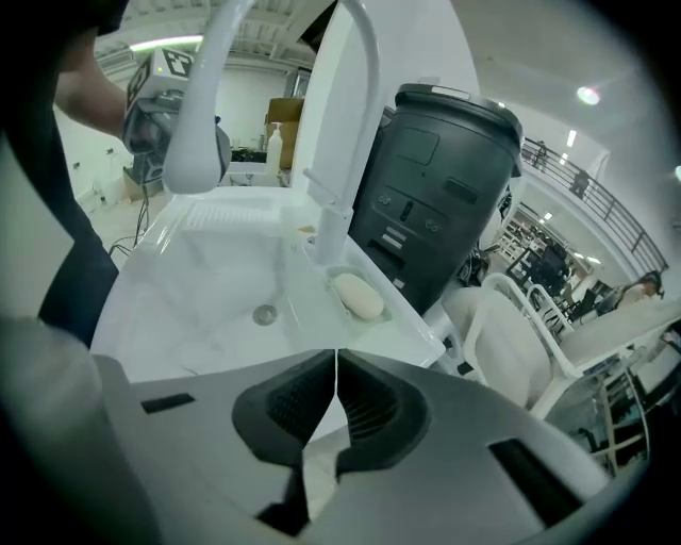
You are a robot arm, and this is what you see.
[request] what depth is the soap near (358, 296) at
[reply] 25.1 cm
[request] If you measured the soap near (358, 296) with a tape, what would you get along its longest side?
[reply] 9.3 cm
